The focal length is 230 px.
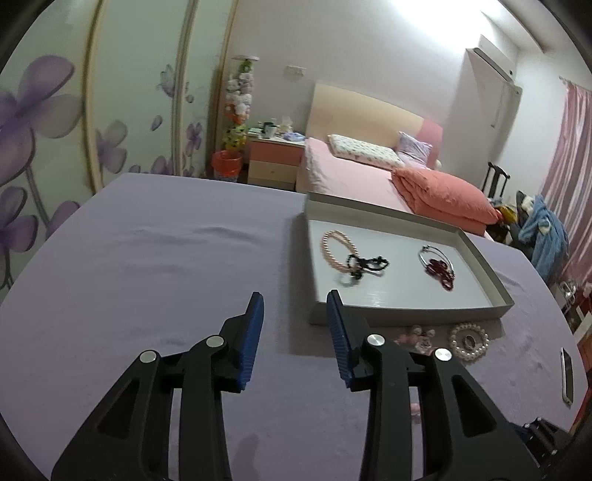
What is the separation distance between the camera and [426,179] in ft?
3.759

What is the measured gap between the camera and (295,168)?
1887 mm

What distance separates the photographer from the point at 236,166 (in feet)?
5.912

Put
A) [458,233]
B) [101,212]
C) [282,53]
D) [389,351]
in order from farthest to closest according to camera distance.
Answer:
[282,53], [458,233], [101,212], [389,351]

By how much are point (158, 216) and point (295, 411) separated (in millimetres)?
287

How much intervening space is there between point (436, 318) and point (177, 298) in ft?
0.864

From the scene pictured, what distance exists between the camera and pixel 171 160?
1.263 m

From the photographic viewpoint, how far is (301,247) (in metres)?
0.283

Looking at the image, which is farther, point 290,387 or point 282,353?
point 282,353

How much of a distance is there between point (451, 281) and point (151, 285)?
38.4cm

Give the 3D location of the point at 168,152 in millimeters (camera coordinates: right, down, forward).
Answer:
(-793, -549, 1187)

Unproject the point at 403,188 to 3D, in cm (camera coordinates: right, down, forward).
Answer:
(71.6, -34.7, 137.3)

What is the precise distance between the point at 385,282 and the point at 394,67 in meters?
2.345

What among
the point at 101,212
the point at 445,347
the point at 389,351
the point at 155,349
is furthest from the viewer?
the point at 101,212

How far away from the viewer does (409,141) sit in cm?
189.2

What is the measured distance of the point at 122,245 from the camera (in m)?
0.219

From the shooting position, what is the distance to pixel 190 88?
45.56 inches

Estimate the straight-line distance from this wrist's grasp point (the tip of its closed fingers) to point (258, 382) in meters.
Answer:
0.078

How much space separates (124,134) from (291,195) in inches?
34.51

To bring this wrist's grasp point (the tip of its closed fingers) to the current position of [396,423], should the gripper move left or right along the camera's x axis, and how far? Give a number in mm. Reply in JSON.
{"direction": "right", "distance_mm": 26}

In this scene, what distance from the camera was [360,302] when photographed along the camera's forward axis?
0.749 feet

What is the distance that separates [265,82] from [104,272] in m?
2.128

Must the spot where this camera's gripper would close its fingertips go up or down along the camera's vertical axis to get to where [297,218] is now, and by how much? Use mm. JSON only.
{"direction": "up", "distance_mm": 66}

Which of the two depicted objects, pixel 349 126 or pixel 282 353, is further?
pixel 349 126

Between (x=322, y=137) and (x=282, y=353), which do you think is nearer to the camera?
(x=282, y=353)

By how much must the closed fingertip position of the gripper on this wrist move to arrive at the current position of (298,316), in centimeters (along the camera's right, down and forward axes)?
(0.2, 3.5, 7.2)

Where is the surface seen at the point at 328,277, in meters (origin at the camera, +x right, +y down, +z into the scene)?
(0.036, 0.041, 0.249)
